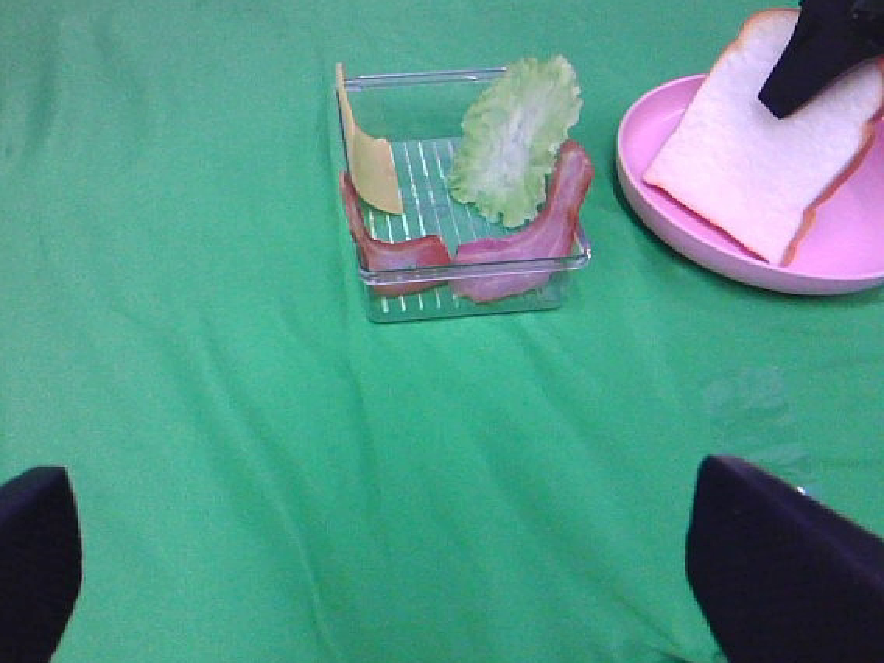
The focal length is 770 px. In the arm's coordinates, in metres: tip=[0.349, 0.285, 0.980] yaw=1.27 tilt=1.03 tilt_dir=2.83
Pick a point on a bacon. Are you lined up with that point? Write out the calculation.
Bacon: at (547, 238)
Spot straight below the gripper: below the image
Gap right in the image ≈ 0.109 m
Gap up in the image ≈ 0.277 m
Image right, in the arm's axes = (cos(yaw), sin(yaw)) = (cos(1.27), sin(1.27)) = (0.296, 0.955)
Image up, in the arm's axes = (-sin(yaw), cos(yaw)) = (-0.955, 0.296)
Move = gap right × image right + gap up × image up = 0.109 × (0.296, 0.955) + 0.277 × (-0.955, 0.296) = (-0.232, 0.186) m
Goal = tip + move = (0.349, 0.285) + (-0.232, 0.186) = (0.117, 0.471) m
Length of the move = √((-0.232)² + 0.186²) = 0.297 m
Lined up (within 0.02 m)? 0.297 ≥ 0.02, so no
